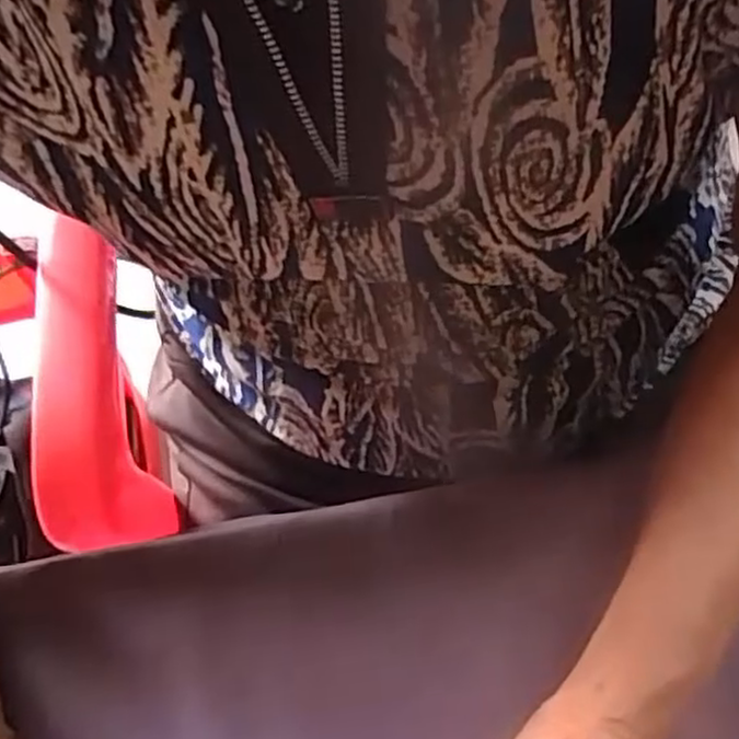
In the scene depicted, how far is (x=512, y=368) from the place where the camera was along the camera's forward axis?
326mm

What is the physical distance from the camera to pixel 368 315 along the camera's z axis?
30.4 cm

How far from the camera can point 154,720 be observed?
0.296 metres

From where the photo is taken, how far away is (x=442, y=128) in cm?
22.8

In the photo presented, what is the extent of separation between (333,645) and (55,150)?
0.662ft

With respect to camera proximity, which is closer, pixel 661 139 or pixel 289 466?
pixel 661 139

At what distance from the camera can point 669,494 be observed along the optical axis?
27.0 centimetres

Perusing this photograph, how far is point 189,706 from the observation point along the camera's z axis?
0.297 m

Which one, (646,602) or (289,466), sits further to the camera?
(289,466)

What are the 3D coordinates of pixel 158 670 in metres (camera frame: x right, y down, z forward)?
(-0.080, 0.117, 0.302)

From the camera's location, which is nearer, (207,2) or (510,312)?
(207,2)

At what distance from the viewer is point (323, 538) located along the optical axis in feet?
1.036

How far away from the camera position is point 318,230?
27.3 cm

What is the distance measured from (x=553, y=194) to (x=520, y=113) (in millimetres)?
34

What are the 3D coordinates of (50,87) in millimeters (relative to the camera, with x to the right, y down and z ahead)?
(-90, -81, 239)

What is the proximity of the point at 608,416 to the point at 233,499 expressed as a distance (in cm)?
21.2

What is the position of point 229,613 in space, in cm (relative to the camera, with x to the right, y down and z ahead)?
(-5.4, 9.8, 30.8)

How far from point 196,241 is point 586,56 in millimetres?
149

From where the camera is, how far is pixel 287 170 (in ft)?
0.825

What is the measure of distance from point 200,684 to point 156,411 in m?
0.201

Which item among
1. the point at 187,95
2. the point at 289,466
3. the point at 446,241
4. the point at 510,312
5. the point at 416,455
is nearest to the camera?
the point at 187,95

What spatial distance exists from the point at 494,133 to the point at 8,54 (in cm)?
13.9

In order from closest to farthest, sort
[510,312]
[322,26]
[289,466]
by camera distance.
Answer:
1. [322,26]
2. [510,312]
3. [289,466]
